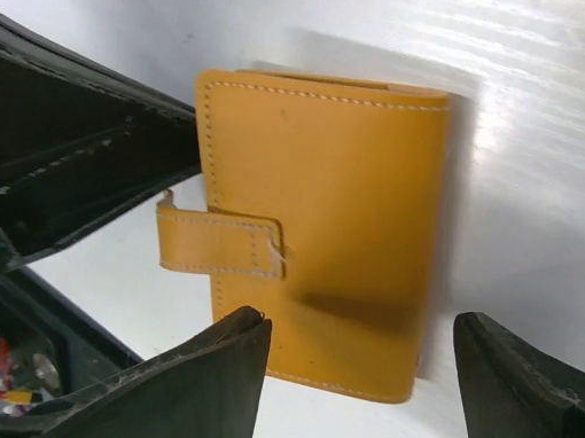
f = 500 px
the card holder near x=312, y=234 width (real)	8.9cm.
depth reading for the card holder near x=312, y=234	15.0cm.
